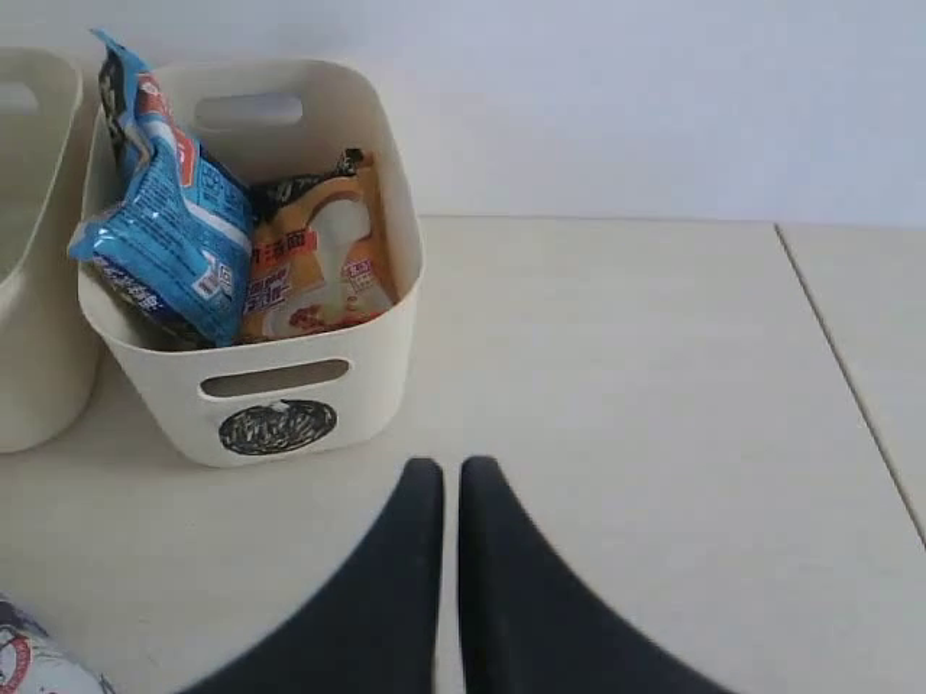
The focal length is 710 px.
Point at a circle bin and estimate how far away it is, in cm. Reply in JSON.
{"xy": [49, 347], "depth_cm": 41.5}
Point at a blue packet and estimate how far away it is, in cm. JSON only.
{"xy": [171, 246], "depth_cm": 38.5}
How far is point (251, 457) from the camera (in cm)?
44.7
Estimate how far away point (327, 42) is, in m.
0.488
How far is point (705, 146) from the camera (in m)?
0.567
